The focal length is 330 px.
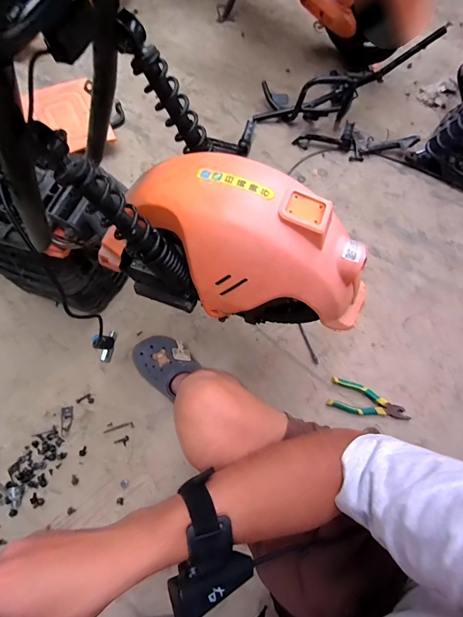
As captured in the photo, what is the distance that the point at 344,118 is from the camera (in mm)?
1225

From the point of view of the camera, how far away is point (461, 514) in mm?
209

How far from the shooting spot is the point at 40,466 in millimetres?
727

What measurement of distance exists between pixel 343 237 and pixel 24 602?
1.655 ft

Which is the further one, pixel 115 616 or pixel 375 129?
pixel 375 129

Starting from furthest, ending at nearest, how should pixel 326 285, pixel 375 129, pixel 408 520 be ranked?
pixel 375 129, pixel 326 285, pixel 408 520

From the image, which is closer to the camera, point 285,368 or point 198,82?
point 285,368

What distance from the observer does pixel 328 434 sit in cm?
32.5

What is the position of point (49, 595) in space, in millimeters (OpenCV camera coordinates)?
(-129, 205, 234)

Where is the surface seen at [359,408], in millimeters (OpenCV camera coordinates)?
(304, 236, 775)

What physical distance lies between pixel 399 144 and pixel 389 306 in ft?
1.987

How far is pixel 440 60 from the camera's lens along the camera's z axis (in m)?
1.366

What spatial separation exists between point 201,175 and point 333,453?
0.366 metres

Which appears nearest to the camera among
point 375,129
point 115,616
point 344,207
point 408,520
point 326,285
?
point 408,520

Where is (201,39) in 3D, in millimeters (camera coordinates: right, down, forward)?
(-121, -1090, 1398)

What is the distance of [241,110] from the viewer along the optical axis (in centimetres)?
121.0

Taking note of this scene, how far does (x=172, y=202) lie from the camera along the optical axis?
1.482ft

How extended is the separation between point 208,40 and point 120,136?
0.631m

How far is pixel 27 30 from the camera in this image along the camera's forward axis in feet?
0.904

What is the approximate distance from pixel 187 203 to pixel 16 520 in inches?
28.80

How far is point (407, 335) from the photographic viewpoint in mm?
874

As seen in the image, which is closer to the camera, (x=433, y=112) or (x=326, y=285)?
(x=326, y=285)

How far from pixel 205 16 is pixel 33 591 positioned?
187.9 centimetres
